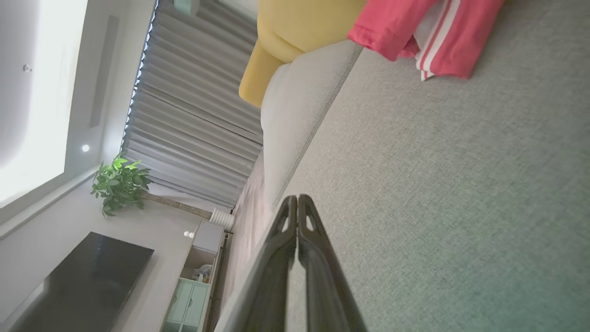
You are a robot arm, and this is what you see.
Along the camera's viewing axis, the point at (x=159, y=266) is 2.62 m out.
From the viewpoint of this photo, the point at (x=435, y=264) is 0.13 m away.
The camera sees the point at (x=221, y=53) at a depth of 3.17 m.
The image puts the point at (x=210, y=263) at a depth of 2.85 m.
